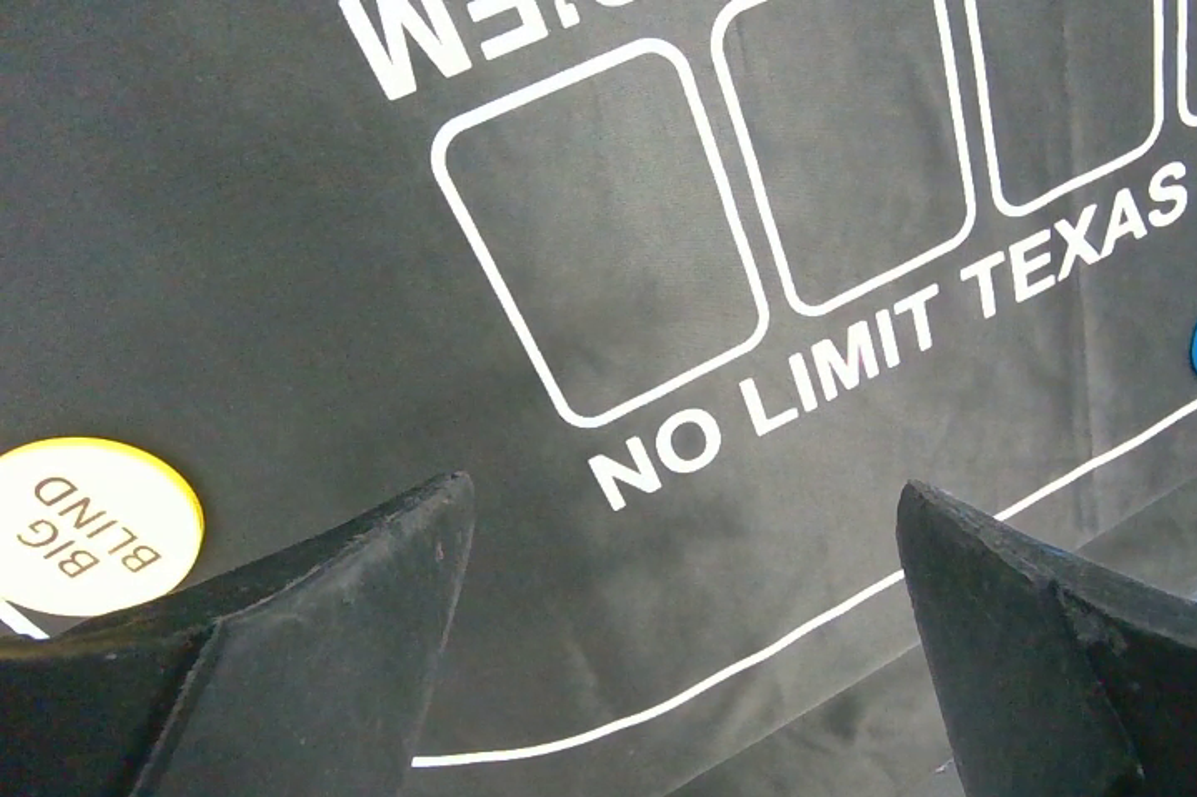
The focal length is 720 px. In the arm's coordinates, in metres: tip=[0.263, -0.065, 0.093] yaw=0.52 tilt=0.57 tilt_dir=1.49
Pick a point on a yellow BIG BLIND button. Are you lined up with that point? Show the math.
Yellow BIG BLIND button: at (90, 521)
Spot straight below the gripper: (597, 370)
Error right in the image ≈ -0.133 m
Error up in the image ≈ -0.023 m
Image right, in the arm's axes = (cos(yaw), sin(yaw)) = (cos(0.52), sin(0.52)) = (0.868, 0.497)
Image up, in the arm's axes = (-sin(yaw), cos(yaw)) = (-0.497, 0.868)
Move = error right · image right + error up · image up = -0.133 · (0.868, 0.497) + (-0.023) · (-0.497, 0.868) = (-0.104, -0.086) m
Goal = tip + move = (0.263, -0.065) + (-0.104, -0.086) = (0.159, -0.151) m
Length of the move = √((-0.104)² + (-0.086)²) = 0.135 m
Lined up (within 0.02 m)? 0.135 ≥ 0.02, so no
